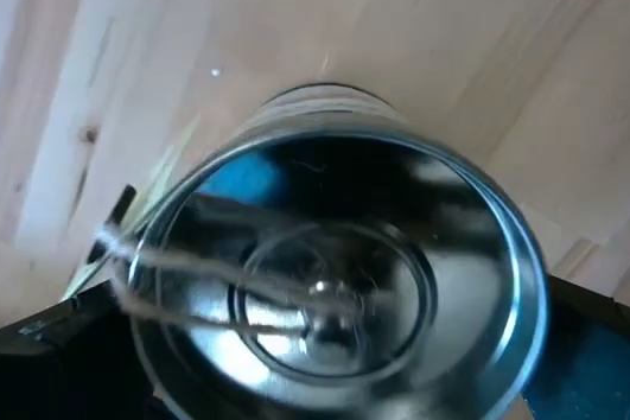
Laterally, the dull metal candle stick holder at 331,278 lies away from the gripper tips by 0.3 cm left.
